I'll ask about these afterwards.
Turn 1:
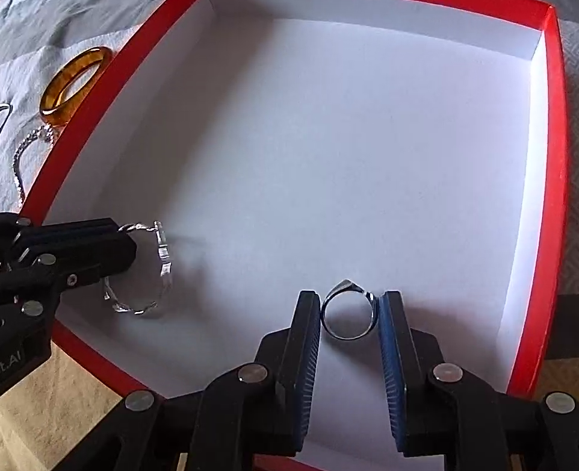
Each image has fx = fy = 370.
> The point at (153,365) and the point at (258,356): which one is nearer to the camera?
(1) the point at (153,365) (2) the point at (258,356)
2
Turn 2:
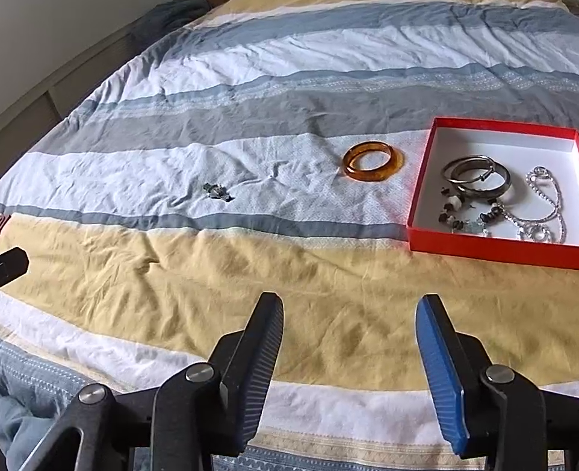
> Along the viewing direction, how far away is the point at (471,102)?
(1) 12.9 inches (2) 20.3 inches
2
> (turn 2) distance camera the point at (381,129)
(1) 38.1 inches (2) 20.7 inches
2
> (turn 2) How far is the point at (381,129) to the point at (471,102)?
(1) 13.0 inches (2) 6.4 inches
2
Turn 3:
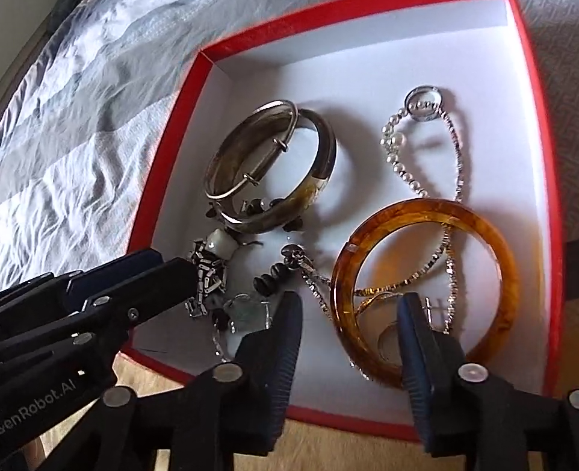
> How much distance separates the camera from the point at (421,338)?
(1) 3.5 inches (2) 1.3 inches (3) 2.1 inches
1
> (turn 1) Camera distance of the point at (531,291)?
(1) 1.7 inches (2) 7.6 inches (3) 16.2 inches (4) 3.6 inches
4
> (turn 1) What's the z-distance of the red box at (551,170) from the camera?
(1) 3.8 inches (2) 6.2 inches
1
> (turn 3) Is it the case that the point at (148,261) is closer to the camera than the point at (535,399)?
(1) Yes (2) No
2
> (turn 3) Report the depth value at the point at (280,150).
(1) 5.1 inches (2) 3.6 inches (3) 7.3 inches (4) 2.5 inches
3
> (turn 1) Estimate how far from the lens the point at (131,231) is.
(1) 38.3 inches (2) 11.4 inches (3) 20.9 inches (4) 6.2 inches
4
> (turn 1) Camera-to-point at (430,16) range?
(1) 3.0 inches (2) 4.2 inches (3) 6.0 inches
3
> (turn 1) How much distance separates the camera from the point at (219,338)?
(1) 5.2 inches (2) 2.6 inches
1
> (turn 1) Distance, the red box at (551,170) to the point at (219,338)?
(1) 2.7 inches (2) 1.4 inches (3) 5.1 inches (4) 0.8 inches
3
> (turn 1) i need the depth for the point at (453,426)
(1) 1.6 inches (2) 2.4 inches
2
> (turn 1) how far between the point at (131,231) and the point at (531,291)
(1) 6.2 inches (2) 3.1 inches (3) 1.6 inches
1
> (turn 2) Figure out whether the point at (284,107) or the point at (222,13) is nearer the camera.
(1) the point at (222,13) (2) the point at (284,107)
2
